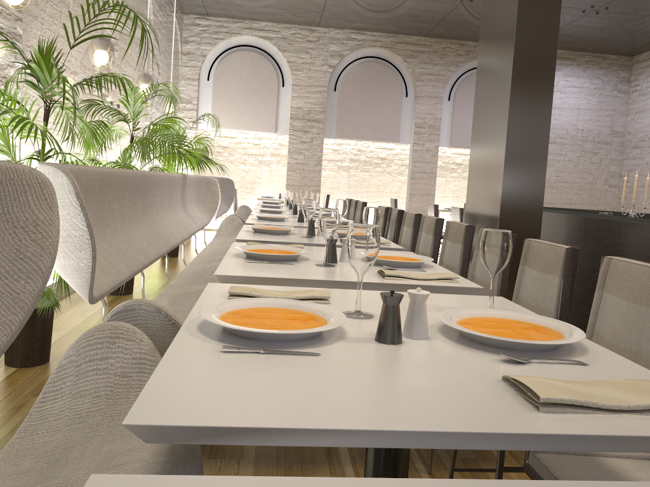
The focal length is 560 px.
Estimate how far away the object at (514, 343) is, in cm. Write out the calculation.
Edge pixels: (438, 315), (583, 339)
Actual size ≈ 33.7 cm
Size in the image = √((583 - 438)² + (339 - 315)²) = 147 px
Distance = focal length · actual size / size in the image = 560 · 33.7 / 147 = 128.4 cm
